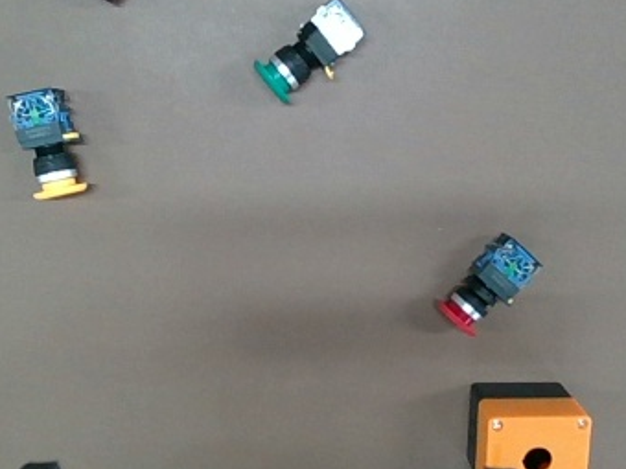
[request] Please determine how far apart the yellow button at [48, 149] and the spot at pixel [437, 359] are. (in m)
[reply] 0.341
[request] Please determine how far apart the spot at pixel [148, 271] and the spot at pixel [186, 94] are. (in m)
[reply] 0.141
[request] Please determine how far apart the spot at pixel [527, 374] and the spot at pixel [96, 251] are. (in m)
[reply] 0.360
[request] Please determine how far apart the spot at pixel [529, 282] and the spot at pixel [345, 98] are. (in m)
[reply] 0.207
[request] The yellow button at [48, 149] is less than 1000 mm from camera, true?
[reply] Yes.
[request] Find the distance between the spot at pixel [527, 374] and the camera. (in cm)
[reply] 58.2
